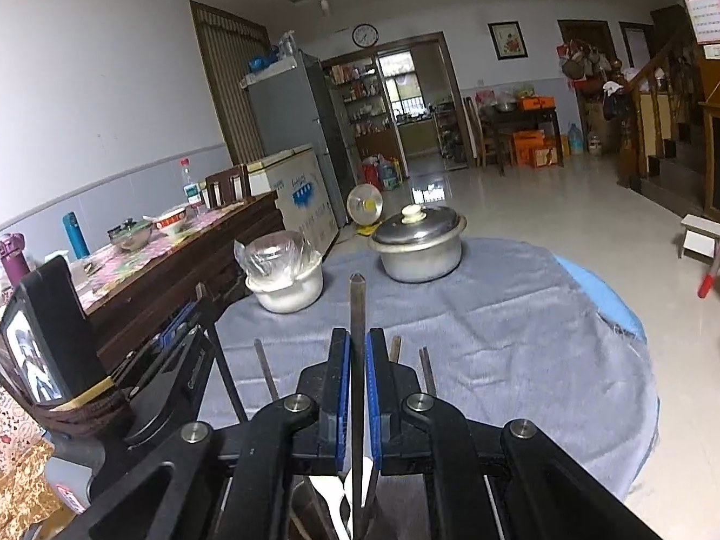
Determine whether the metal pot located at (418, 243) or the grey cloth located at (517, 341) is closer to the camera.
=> The grey cloth is in front.
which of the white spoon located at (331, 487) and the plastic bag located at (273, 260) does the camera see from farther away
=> the plastic bag
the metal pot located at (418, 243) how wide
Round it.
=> Something like 19 cm.
